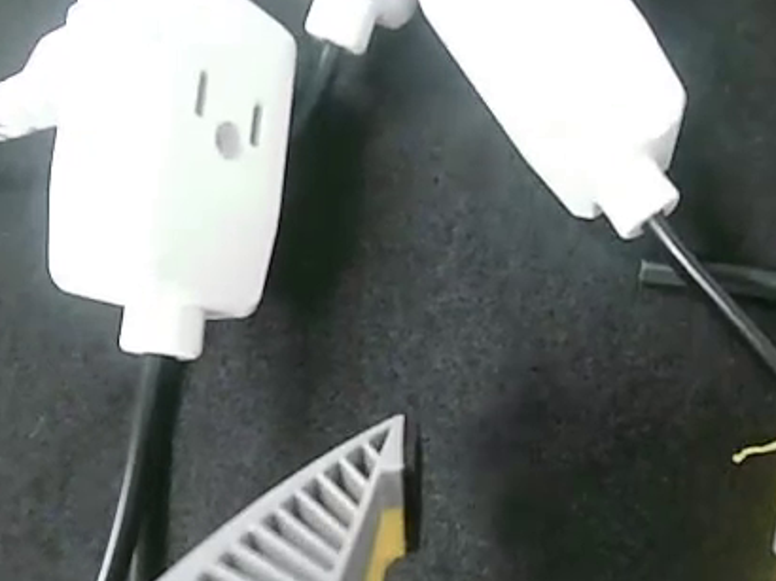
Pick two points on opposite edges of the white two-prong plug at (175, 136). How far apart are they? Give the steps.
Real size: about 5.1 cm
Edges: (50, 270), (278, 27)
Apparent size = sqrt((278 - 50)^2 + (270 - 27)^2) = 333 px
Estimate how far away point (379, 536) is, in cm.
10.8
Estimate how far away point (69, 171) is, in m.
0.12
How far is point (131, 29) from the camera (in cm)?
12.0
